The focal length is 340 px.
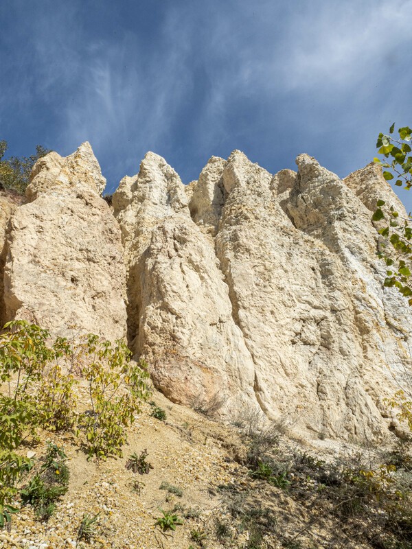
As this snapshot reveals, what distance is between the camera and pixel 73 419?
5895mm

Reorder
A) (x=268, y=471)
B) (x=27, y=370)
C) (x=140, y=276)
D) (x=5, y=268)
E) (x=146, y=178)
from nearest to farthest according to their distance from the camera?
1. (x=27, y=370)
2. (x=268, y=471)
3. (x=5, y=268)
4. (x=140, y=276)
5. (x=146, y=178)

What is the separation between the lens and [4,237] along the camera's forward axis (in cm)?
1238

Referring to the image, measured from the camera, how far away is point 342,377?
1142cm

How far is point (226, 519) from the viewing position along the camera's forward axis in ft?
17.1

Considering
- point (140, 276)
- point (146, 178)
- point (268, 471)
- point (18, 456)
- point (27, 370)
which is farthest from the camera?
point (146, 178)

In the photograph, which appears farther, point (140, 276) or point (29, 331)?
point (140, 276)

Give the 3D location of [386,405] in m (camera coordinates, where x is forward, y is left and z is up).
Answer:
(10.85, -5.78, -4.20)

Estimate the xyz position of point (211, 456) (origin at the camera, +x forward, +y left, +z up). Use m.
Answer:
(6.96, -0.11, -3.74)

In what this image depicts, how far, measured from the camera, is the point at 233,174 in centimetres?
1784

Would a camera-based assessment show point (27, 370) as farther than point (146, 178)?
No

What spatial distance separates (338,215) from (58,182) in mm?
12553

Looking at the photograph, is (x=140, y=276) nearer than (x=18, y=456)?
No

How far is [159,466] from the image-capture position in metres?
6.17

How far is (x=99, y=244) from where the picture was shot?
1148 centimetres

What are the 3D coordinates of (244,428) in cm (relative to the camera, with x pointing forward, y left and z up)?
(854, -96, -388)

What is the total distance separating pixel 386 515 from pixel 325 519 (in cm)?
110

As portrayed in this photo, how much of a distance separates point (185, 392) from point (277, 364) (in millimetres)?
3580

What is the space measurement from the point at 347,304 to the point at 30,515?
12308 mm

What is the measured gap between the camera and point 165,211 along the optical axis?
55.3 ft

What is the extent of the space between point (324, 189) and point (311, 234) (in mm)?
2721

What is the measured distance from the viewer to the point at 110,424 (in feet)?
19.4

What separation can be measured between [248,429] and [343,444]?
306 cm
